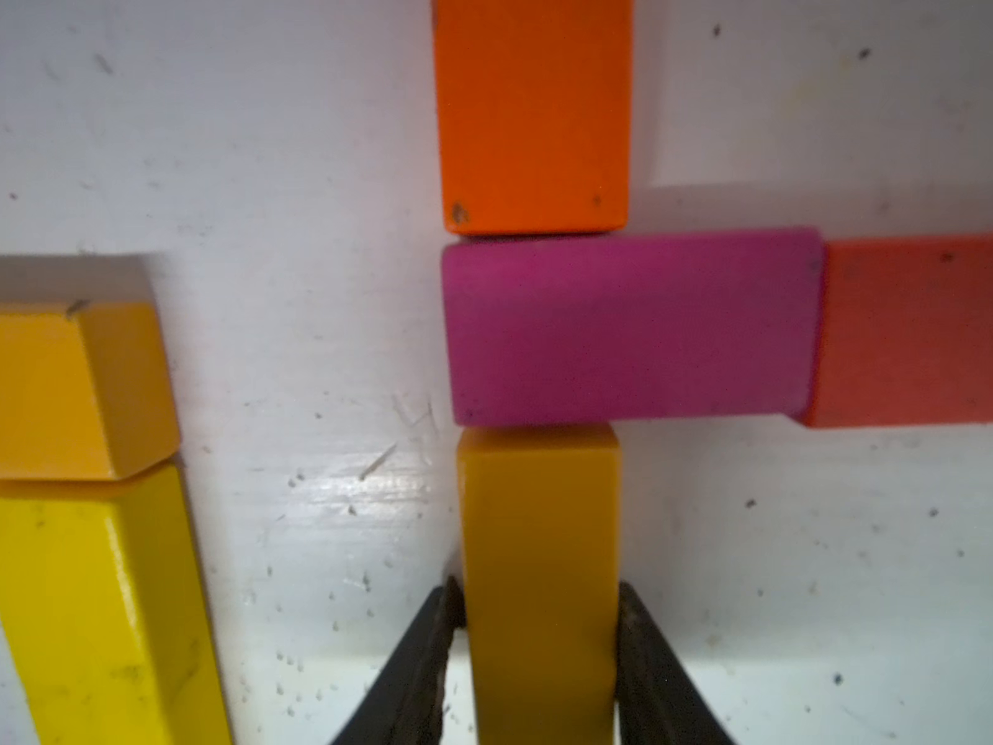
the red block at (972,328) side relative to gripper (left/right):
right
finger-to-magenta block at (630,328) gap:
6.5 cm
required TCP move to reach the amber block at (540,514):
0.3 cm right, 3.3 cm up, 0.7 cm back
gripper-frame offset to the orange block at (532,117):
0.1 cm right, 9.1 cm up, 0.8 cm forward
